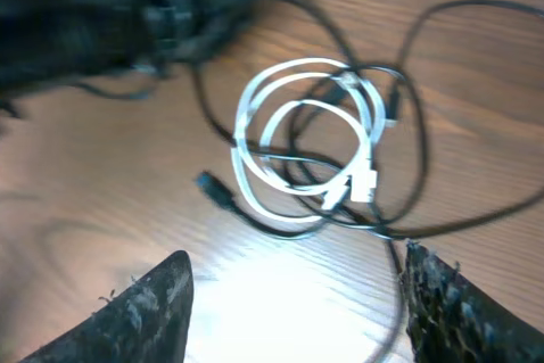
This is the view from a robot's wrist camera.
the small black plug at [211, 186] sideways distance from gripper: 3 inches to the left
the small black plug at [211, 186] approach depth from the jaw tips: 9 inches
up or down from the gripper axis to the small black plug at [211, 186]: down
